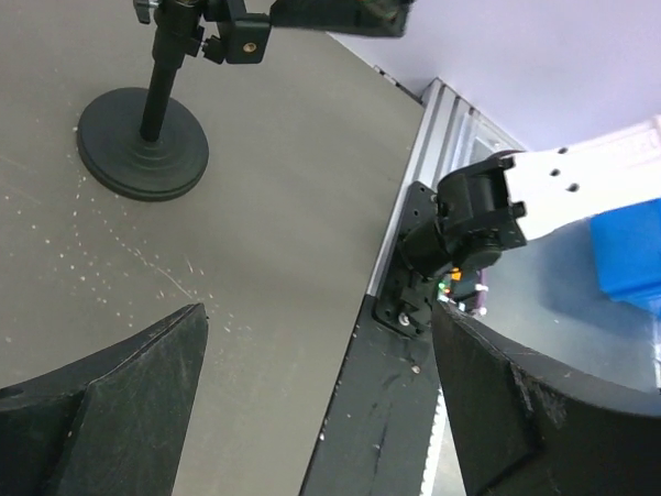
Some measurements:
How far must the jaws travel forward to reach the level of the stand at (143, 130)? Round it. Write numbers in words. twenty-four centimetres
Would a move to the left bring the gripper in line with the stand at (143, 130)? yes
